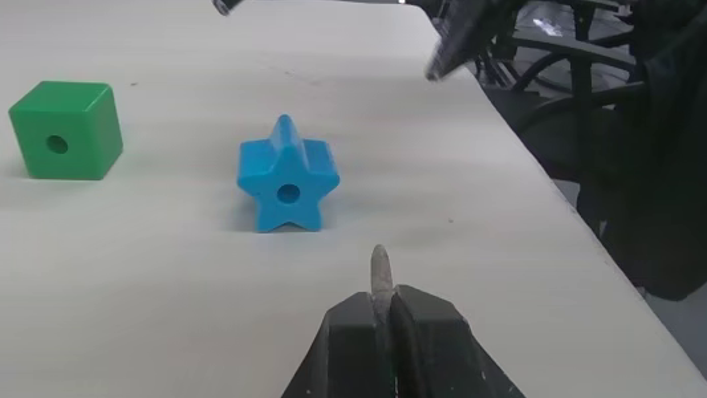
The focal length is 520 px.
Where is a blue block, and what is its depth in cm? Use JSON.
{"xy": [288, 173], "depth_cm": 16.9}
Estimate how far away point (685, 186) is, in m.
0.88
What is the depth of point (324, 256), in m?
0.17
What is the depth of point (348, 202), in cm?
20.1
